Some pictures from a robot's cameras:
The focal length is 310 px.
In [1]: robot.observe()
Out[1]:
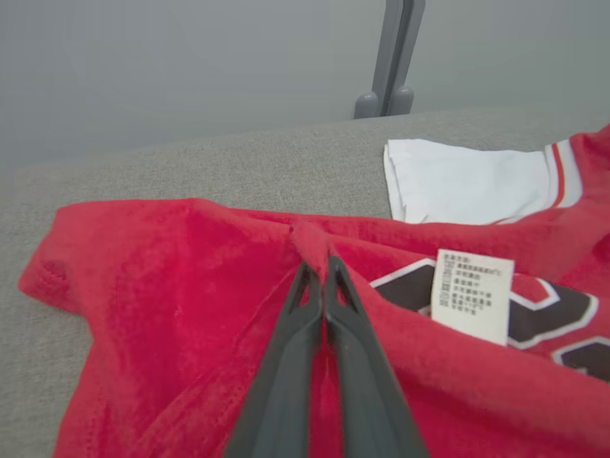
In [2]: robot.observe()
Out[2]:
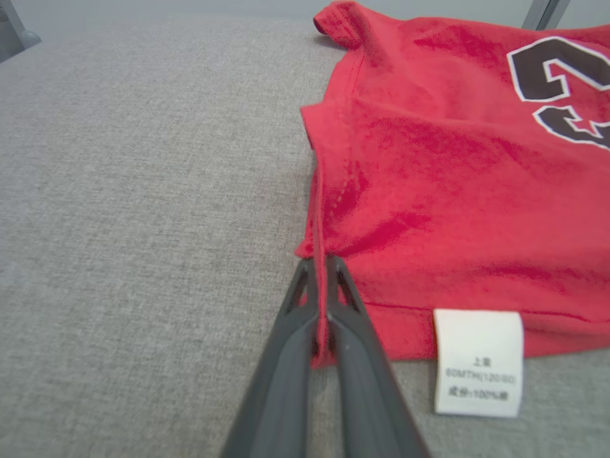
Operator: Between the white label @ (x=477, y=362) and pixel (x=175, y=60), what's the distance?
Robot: 10.4 inches
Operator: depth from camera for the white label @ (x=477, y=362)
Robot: 3.3 inches
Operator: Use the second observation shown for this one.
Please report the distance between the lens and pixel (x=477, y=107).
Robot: 6.8 inches
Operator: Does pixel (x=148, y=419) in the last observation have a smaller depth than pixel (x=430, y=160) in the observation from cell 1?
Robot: yes
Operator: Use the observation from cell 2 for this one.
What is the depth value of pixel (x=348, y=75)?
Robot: 8.2 inches
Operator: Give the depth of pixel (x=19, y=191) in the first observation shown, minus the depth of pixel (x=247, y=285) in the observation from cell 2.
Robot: 3.2 inches
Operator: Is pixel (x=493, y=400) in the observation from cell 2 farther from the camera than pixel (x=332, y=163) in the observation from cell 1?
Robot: no
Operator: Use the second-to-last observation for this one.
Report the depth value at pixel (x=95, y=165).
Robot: 8.5 inches
